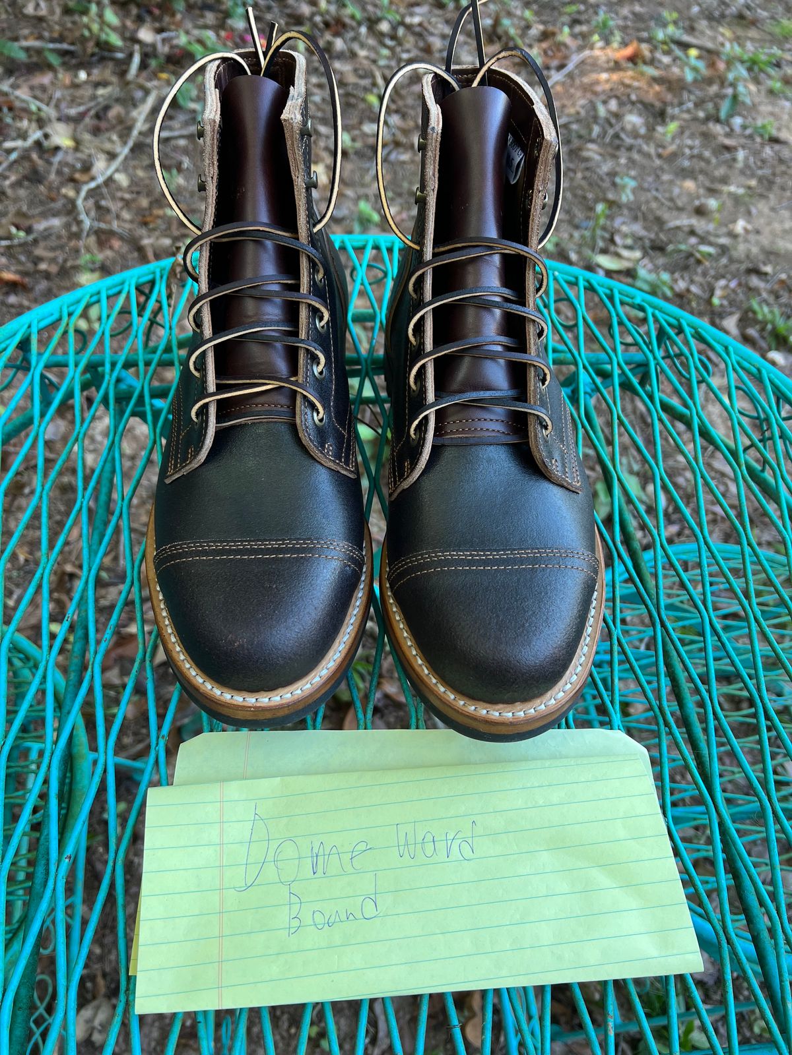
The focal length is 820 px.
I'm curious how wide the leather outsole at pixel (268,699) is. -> Close to 10.9 cm.
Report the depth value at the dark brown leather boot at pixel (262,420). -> Approximately 37.5 cm.
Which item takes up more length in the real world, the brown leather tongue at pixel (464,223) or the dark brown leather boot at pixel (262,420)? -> That would be the dark brown leather boot.
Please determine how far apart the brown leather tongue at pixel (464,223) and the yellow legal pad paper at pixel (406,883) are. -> Straight line: 30.0 cm.
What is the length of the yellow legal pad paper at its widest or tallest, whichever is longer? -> It's 22.3 cm long.
